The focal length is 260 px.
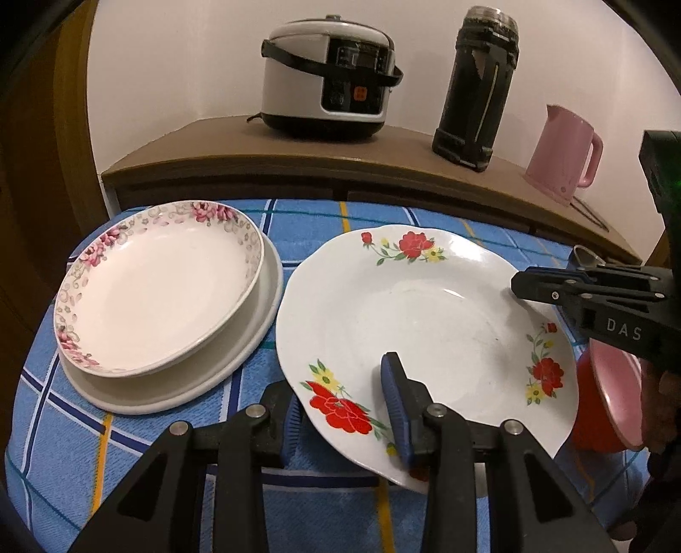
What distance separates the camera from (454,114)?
0.340 m

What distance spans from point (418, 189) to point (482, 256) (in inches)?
7.30

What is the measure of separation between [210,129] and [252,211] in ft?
1.073

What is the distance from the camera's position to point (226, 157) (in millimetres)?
269

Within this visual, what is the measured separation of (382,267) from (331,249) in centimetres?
3.7

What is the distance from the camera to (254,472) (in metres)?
0.053

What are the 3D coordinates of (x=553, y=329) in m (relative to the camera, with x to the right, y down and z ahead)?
(0.142, 0.025, 0.131)

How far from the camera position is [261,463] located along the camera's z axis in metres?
0.063

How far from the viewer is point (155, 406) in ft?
0.325

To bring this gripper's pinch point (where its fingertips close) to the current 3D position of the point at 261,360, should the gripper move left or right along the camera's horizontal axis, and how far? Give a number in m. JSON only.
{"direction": "left", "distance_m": 0.047}

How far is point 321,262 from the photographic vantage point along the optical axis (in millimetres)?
145

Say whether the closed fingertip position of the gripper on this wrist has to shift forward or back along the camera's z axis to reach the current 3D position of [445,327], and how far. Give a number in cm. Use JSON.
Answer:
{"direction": "forward", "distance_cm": 2.6}

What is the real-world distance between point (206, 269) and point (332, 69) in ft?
0.970

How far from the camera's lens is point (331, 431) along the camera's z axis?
0.266ft

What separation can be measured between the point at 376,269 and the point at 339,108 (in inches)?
10.84

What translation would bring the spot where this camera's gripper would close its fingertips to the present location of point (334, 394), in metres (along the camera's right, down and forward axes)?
(-0.003, 0.007, -0.031)

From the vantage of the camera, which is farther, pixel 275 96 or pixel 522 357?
pixel 275 96

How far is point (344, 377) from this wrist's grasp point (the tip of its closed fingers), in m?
0.017

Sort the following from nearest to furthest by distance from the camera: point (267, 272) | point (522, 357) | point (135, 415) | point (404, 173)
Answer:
point (135, 415) < point (522, 357) < point (267, 272) < point (404, 173)

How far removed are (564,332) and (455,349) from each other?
0.273ft

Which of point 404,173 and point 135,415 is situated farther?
point 404,173

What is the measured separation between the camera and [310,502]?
3.63 inches

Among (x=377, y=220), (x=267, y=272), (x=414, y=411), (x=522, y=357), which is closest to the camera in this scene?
(x=414, y=411)

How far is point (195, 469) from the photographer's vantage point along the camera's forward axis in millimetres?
55

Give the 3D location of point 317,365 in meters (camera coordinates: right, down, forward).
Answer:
(-0.011, 0.031, 0.107)

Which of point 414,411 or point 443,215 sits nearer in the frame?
point 414,411

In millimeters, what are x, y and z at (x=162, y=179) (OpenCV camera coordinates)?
(-249, -156, 271)
